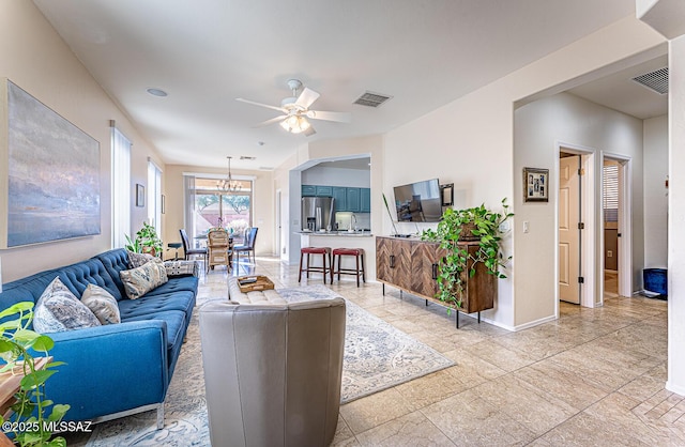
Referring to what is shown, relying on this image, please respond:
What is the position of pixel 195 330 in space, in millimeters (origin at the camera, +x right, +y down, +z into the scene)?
(-1628, 1190, 3266)

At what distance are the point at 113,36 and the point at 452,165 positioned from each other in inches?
150

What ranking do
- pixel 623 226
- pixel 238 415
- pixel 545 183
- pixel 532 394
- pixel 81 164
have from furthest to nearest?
pixel 623 226 > pixel 545 183 > pixel 81 164 > pixel 532 394 > pixel 238 415

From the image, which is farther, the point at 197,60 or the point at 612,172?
the point at 612,172

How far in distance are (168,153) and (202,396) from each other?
678cm

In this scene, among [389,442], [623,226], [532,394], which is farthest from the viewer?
[623,226]

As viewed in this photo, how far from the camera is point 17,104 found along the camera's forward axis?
188 cm

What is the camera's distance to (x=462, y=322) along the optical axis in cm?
352

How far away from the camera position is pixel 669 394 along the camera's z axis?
209cm

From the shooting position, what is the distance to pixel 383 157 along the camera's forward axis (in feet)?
18.1

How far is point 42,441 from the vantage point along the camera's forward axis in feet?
2.95

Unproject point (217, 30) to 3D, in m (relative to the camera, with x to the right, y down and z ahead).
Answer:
(-1.03, -1.59, 2.43)

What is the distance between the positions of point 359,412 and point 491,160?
2.92 meters

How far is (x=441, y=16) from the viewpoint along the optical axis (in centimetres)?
227

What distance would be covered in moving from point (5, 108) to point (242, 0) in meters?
1.62

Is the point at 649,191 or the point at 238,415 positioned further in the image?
the point at 649,191

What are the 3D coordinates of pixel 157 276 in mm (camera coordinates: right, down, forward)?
(-2083, 598, 3330)

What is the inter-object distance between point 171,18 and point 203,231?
7.70 metres

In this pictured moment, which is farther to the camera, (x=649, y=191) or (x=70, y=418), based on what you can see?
(x=649, y=191)

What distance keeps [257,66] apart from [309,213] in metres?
5.01

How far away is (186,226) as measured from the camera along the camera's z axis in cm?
881

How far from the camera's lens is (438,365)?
2.48m

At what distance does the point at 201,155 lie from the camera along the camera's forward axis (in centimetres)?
742
